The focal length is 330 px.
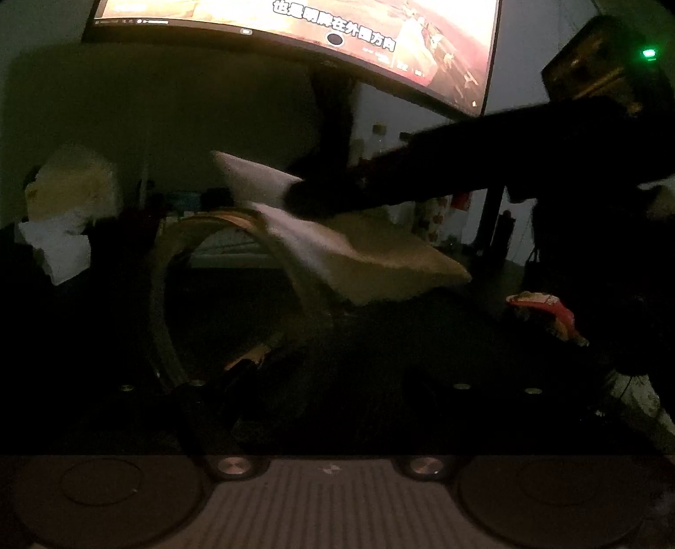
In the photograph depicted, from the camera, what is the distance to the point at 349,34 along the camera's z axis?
34.9cm

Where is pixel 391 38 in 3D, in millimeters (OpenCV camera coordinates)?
(77, -339, 380)

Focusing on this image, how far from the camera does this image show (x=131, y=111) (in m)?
0.470

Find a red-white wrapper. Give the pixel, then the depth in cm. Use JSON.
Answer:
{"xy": [548, 308], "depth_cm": 31.5}

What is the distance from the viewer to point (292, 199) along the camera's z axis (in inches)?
6.28

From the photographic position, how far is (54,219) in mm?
333

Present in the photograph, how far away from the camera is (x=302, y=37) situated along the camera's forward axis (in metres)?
0.324

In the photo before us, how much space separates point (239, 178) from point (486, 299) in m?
0.355

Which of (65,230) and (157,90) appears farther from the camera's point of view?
(157,90)

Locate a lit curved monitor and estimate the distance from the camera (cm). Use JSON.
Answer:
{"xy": [334, 28], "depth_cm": 33.7}

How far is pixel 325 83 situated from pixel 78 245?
0.549 metres

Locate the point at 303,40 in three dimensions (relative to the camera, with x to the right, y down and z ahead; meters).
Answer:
(-0.039, -0.284, 0.325)

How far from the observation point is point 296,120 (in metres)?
0.615

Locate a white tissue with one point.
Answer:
(316, 248)

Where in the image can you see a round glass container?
(176, 295)

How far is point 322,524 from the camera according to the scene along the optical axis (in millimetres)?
42

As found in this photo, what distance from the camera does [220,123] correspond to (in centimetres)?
54.8

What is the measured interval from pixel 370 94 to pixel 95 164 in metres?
0.577

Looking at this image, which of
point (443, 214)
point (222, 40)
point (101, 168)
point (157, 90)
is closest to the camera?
point (222, 40)

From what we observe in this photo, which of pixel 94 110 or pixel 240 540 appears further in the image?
pixel 94 110

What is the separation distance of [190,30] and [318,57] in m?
0.157
